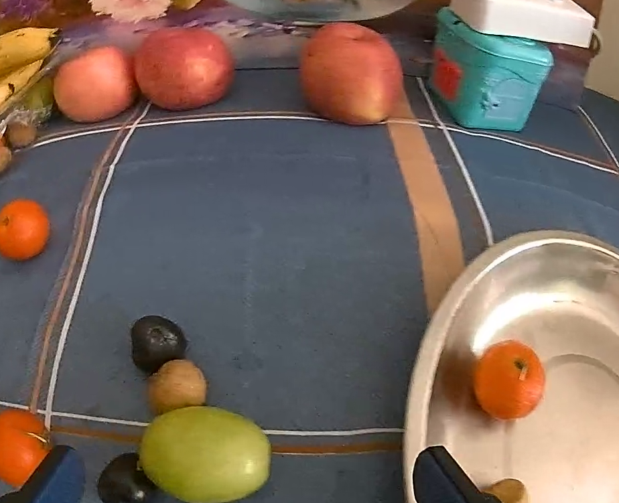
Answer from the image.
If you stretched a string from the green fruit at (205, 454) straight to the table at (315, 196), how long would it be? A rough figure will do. 16 cm.
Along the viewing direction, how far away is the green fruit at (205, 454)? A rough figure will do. 13 cm.
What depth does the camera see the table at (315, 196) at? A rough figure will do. 24 cm.
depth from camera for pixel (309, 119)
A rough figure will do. 29 cm.
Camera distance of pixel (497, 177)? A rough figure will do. 26 cm.
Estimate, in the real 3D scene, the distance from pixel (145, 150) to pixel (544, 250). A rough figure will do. 26 cm.
